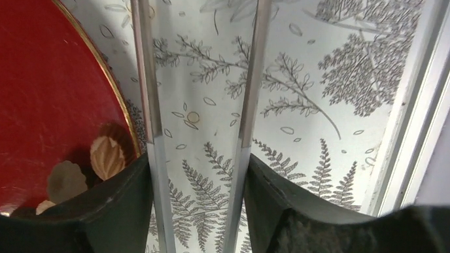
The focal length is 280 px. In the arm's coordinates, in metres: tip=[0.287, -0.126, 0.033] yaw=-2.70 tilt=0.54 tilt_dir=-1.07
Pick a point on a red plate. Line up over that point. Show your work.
Red plate: pixel (21, 95)
Going straight down, the gripper lands at: (200, 136)
Offset right in the image ~ -0.108 m
Offset up in the image ~ 0.028 m
Image right, in the arm's axes = (cos(yaw), sin(yaw)) = (cos(-2.70), sin(-2.70)) = (-0.904, -0.427)
Image up, in the arm's axes = (-sin(yaw), cos(yaw)) = (0.427, -0.904)
Move = offset right * image right + offset up * image up = -0.108 * (-0.904, -0.427) + 0.028 * (0.427, -0.904) = (0.110, 0.021) m
New position = tip + move = (0.287, -0.126) + (0.110, 0.021) = (0.397, -0.105) m
Length of the move = sqrt(0.110**2 + 0.021**2) = 0.112 m
Lined up before moving (within 0.02 m)? 0.112 >= 0.02, so no
